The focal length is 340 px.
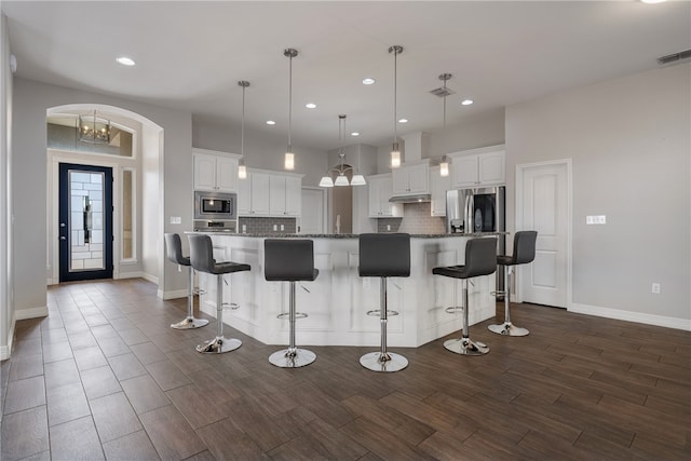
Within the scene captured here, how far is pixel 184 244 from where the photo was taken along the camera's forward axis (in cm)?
559

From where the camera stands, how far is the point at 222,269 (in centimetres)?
324

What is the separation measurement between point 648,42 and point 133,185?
895cm

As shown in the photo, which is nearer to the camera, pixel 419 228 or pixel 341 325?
pixel 341 325

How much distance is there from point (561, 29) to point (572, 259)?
2.93m

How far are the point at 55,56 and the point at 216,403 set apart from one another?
4.06m

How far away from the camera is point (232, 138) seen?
6.75 m

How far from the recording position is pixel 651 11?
2.90 metres

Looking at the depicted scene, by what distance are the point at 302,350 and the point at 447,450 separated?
1.68 metres

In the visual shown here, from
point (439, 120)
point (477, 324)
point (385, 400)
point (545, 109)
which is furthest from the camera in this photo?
point (439, 120)

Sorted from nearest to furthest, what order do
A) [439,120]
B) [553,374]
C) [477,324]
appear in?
[553,374] → [477,324] → [439,120]

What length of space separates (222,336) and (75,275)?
5549 mm

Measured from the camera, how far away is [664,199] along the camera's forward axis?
3.96 metres

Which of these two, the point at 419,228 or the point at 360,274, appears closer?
the point at 360,274

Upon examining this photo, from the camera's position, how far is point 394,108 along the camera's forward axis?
516 cm

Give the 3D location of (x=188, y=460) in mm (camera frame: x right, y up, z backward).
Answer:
(-780, -1142, -1677)

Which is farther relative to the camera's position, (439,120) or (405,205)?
(405,205)

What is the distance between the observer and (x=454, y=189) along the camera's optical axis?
5949 millimetres

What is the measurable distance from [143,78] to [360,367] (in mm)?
4275

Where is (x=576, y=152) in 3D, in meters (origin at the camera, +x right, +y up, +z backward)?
(3.13, 1.05, -4.58)

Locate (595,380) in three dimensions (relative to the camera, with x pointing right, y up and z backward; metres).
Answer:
(1.90, -1.14, -2.57)

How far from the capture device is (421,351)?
10.4 ft

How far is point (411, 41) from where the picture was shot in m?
3.35
